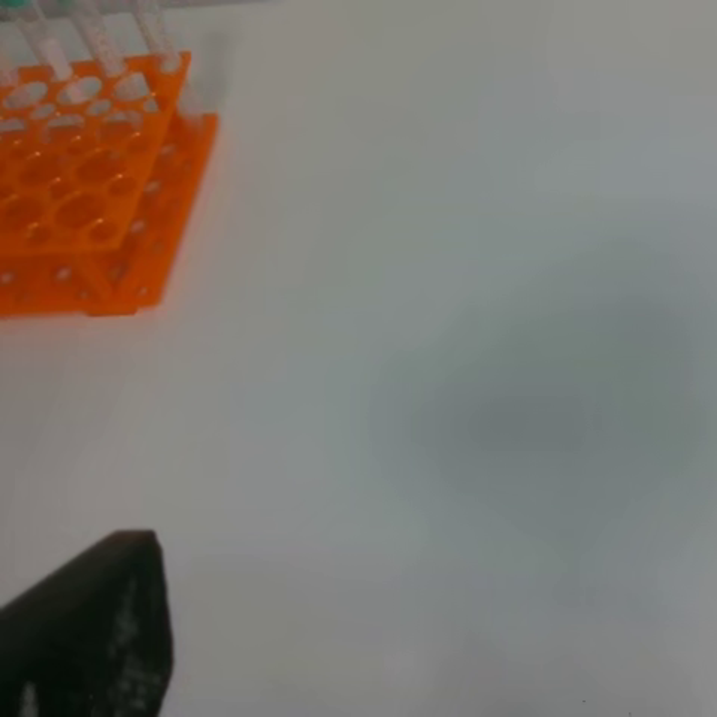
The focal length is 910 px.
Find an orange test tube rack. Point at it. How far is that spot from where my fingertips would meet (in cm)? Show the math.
Where the fingertips would meet: pixel (500, 586), depth ≈ 12.0 cm
Orange test tube rack: pixel (100, 163), depth ≈ 51.4 cm
Ahead = object depth - fingertip depth = 51.4 - 12.0 = 39.4 cm
Right of the fingertips ≈ -21.5 cm
Down from the fingertips ≈ -14.0 cm
Total distance = √(ahead² + right² + down²) = √(39.4² + (-21.5)² + (-14.0)²) = 47.0 cm
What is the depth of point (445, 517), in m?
0.42
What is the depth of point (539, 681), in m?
0.37
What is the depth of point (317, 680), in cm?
38.0
